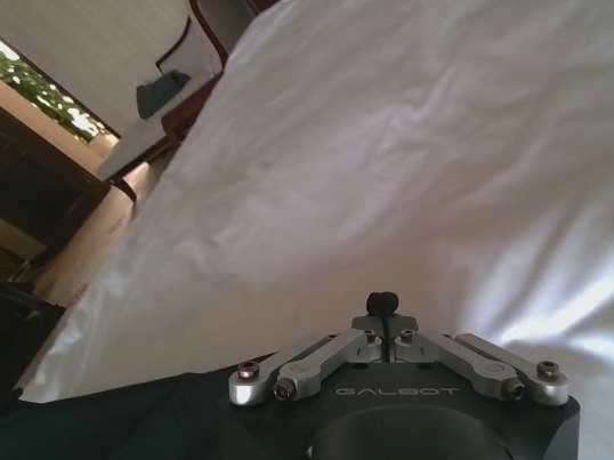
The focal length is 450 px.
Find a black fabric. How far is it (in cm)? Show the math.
Location: (153, 95)
Edges: (137, 106), (181, 73)
Size in the image = sqrt((181 - 137)^2 + (106 - 73)^2) = 55 px
Physical size ≈ 46.0 cm
Distance = focal length * physical size / size in the image = 450 * 46.0 / 55 = 376.4 cm
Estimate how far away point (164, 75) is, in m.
3.508
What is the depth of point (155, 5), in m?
3.380
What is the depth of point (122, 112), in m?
4.090
